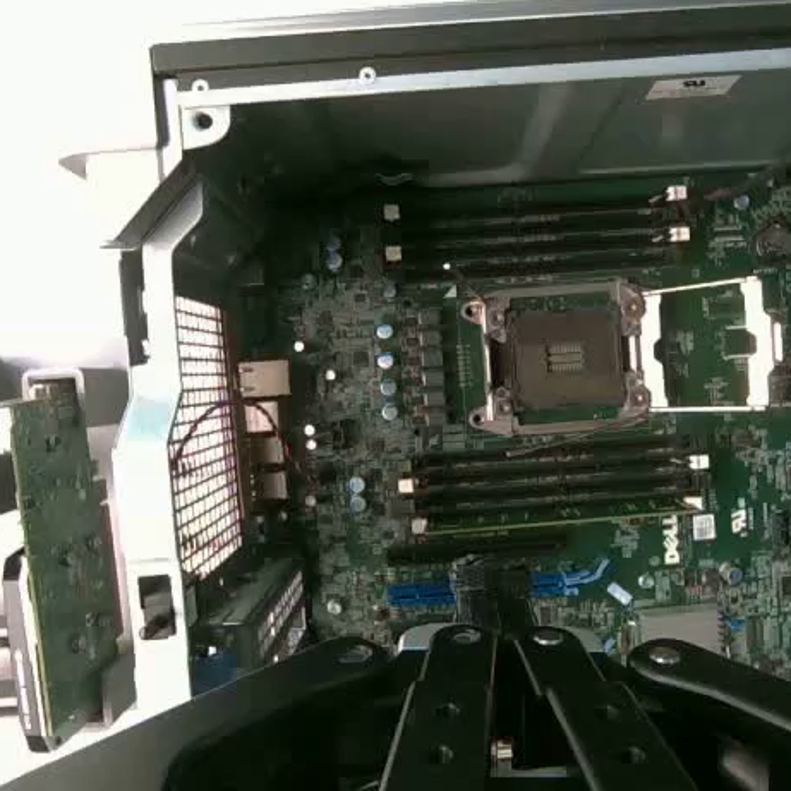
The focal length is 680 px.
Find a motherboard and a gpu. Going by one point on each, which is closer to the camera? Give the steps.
Motherboard: pixel (594, 484), depth ≈ 35.2 cm
Gpu: pixel (67, 553), depth ≈ 30.8 cm
Compare the depths: 30.8 < 35.2
Answer: gpu
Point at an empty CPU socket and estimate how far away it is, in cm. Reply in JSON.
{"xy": [560, 354], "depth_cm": 35.1}
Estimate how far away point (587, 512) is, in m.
0.352
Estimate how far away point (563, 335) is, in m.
0.351
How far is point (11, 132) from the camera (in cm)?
36.2
